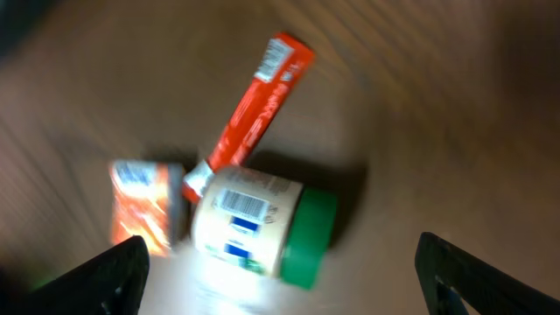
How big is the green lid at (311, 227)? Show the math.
Physical span: about 6.0 cm
Edge pixels: (295, 284), (322, 191)
Span in the image = sqrt((322 - 295)^2 + (284 - 191)^2) = 97 px
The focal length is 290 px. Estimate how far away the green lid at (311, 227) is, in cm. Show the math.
Distance from the camera = focal length * physical span / span in the image = 290 * 6.0 / 97 = 17.9 cm
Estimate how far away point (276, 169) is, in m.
0.23
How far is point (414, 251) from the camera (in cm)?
21.1
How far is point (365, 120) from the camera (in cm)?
21.7
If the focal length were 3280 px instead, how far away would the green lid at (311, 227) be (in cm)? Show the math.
Distance from the camera = focal length * physical span / span in the image = 3280 * 6.0 / 97 = 202.9 cm
